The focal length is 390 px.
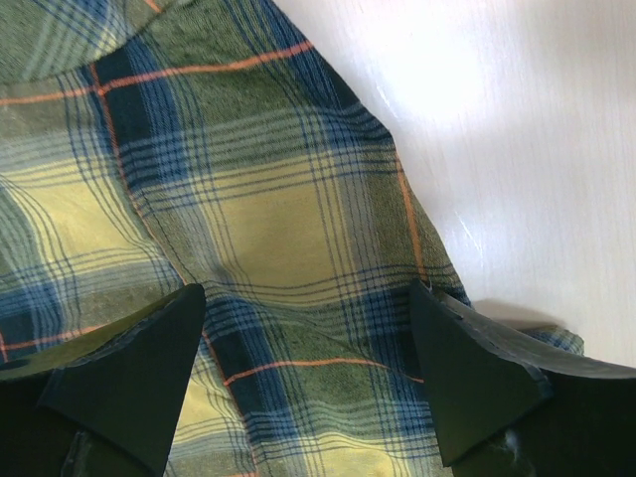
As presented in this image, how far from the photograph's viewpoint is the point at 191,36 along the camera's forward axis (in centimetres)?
12.3

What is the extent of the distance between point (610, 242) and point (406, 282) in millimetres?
95

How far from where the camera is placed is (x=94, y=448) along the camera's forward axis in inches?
3.04

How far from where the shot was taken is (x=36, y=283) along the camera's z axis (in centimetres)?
16.1

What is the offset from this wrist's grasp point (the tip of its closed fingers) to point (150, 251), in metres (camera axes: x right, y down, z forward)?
(-0.060, -0.015, 0.002)

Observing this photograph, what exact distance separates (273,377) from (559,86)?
163mm

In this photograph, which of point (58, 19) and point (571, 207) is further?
point (571, 207)

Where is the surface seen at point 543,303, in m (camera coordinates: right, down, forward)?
(0.099, 0.028, 0.173)

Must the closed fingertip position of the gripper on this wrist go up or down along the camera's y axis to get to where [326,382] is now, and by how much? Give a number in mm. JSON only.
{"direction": "down", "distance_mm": 39}

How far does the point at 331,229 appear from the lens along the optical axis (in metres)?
0.14

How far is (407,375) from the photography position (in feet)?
0.51

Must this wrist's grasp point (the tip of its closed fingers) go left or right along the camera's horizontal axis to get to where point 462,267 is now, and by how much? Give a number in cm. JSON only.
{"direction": "right", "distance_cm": 6.7}

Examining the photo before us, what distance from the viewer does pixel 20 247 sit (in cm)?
15.7

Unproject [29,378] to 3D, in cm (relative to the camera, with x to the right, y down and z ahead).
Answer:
(-4.8, 2.2, 6.4)

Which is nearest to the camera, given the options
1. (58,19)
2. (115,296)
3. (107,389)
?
(107,389)

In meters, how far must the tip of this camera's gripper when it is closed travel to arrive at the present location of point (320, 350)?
0.03

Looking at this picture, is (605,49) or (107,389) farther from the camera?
(605,49)

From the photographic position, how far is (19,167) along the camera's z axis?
135 millimetres

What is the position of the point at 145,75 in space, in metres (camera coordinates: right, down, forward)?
(-0.056, -0.054, 0.126)

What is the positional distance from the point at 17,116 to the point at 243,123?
7.6cm

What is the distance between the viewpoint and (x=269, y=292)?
0.485ft

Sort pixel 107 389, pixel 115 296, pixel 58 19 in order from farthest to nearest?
pixel 115 296
pixel 58 19
pixel 107 389

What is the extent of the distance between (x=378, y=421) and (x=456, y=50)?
15.0 cm

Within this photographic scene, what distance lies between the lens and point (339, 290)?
0.14 metres

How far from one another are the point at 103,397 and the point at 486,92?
0.516 ft

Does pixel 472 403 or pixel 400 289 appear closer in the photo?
pixel 472 403

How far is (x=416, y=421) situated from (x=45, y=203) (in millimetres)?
168
